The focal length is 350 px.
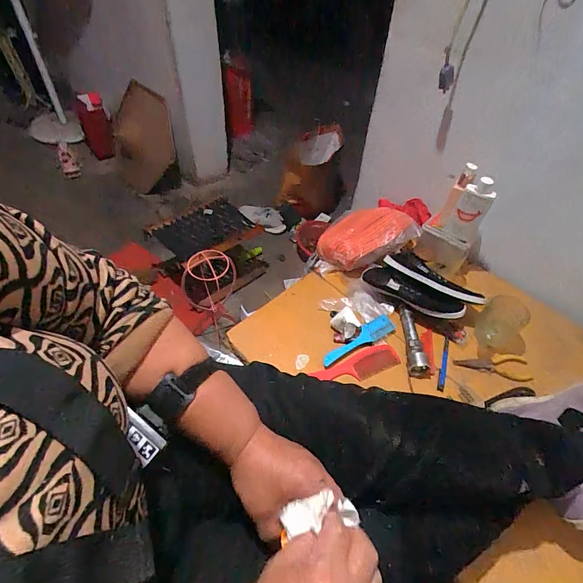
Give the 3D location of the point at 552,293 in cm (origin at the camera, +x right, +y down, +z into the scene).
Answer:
(60.0, 0.5, 80.9)

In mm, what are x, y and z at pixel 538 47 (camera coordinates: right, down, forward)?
(430, -424, 613)

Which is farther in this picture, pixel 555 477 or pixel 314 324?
pixel 314 324

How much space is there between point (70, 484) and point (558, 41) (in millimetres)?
864

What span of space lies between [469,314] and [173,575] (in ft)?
2.286

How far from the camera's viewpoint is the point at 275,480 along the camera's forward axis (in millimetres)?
329

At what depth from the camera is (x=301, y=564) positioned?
0.261 meters

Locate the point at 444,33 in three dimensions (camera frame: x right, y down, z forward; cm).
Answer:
(26.7, -44.9, 61.2)

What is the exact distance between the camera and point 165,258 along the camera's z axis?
135.8 cm

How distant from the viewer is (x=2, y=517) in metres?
0.171

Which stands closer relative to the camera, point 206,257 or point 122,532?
point 122,532

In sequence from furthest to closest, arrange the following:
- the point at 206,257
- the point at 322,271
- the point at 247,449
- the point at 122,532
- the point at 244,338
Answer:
the point at 206,257 > the point at 322,271 > the point at 244,338 > the point at 247,449 > the point at 122,532

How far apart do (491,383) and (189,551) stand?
0.612 meters

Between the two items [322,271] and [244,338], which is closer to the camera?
[244,338]

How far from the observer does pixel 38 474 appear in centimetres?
18.7

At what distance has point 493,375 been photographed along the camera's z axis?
702 millimetres

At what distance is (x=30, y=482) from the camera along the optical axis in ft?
0.603

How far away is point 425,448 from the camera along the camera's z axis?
1.473 ft

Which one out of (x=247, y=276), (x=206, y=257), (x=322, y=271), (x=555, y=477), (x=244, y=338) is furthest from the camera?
(x=247, y=276)

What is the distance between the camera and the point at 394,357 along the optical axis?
0.731 m

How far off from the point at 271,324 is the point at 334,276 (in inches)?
7.74

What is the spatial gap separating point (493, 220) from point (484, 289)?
0.195 metres

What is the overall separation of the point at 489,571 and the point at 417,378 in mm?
303
